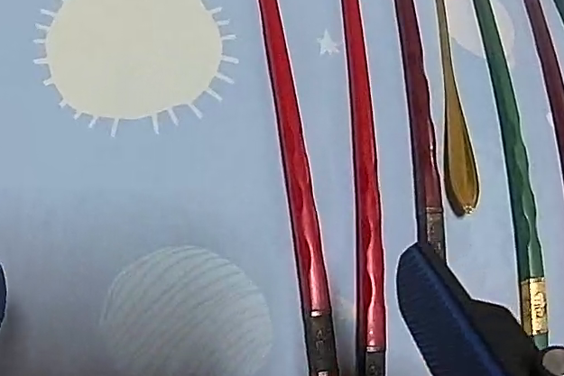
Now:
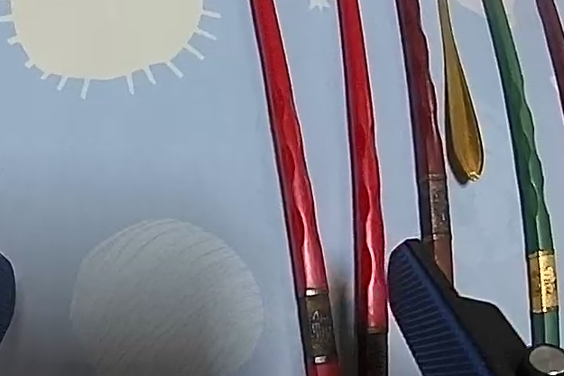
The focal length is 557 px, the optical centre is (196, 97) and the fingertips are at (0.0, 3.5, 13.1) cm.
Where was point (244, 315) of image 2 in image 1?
[253, 333]
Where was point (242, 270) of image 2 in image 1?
[253, 293]
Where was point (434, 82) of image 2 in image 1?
[434, 121]
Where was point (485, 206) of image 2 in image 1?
[480, 237]
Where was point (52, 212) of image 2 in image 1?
[82, 238]
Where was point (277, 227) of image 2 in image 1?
[286, 253]
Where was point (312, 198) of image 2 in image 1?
[318, 227]
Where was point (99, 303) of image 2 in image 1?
[123, 319]
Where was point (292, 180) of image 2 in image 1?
[301, 210]
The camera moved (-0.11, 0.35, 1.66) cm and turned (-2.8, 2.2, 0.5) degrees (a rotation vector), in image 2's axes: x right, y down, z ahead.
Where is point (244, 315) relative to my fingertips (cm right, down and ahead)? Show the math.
In image 1: (253, 333)
Lens distortion: too large to triangulate
Depth by eye ≈ 13.6 cm
Right of the camera ≈ 1.2 cm
Down from the camera ≈ 5.7 cm
Offset = (right, down, depth) - fingertips = (1.2, 5.7, 13.6) - (0.0, 3.5, 13.1) = (1.2, 2.2, 0.5) cm
Between the fingers? no
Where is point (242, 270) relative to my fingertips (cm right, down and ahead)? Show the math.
In image 1: (253, 293)
Lens distortion: too large to triangulate
Depth by eye ≈ 14.1 cm
Right of the camera ≈ 1.2 cm
Down from the camera ≈ 4.6 cm
Offset = (right, down, depth) - fingertips = (1.2, 4.6, 14.1) - (0.0, 3.5, 13.1) = (1.2, 1.1, 1.0) cm
Between the fingers? maybe
